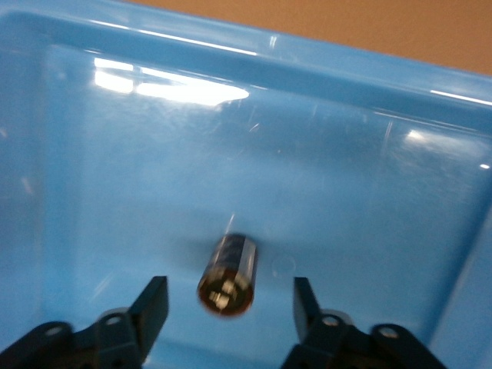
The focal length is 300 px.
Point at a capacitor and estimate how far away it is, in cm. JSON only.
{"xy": [227, 275], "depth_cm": 15.0}
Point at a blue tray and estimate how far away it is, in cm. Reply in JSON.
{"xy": [346, 154], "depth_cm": 17.7}
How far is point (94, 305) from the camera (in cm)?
21.6
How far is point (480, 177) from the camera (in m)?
0.175
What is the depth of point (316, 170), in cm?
18.0
